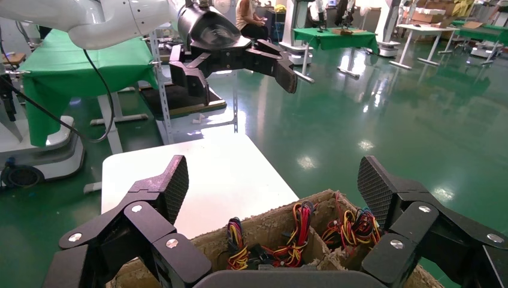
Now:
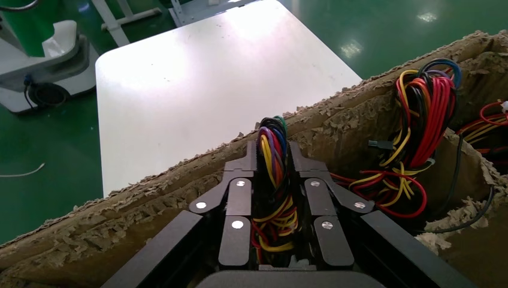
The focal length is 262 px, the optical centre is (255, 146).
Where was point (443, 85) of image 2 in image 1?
[306, 212]
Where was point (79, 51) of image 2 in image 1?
[69, 142]
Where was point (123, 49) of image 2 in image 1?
[126, 154]
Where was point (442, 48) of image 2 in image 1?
[314, 195]
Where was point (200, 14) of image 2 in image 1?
[184, 128]
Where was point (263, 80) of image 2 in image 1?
[231, 191]
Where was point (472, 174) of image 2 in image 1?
[319, 249]
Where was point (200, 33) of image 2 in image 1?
[189, 150]
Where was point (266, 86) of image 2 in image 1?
[233, 196]
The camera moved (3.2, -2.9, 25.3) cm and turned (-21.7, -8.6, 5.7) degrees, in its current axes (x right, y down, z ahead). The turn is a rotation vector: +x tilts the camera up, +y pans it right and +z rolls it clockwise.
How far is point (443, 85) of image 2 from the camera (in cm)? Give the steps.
Match in image 1: (306, 212)
Lens distortion: small
Without the rotation = (306, 212) rotated by (21.7, 8.6, -5.7) degrees = (349, 104)
Disparity in x = 349 − 443 = -94 px
Pixels from centre = 349 − 255 = 94 px
Depth = (focal length × move right − pixels from centre × move ahead) / disparity = (262 × 3.2 − 94 × 25.3) / (-94) = (838.4 − 2378.2) / (-94) = -1539.8 / (-94) = 16.4 cm
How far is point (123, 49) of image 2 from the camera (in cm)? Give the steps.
Match in image 1: (126, 154)
Lens distortion: small
Without the rotation = (126, 154) rotated by (21.7, 8.6, -5.7) degrees = (163, 65)
Disparity in x = 163 − 123 = 40 px
Pixels from centre = 163 − 255 = -92 px
Depth = (focal length × move right − pixels from centre × move ahead) / disparity = (262 × 3.2 − (-92) × 25.3) / 40 = (838.4 − (-2327.6)) / 40 = 3166 / 40 = 79.2 cm
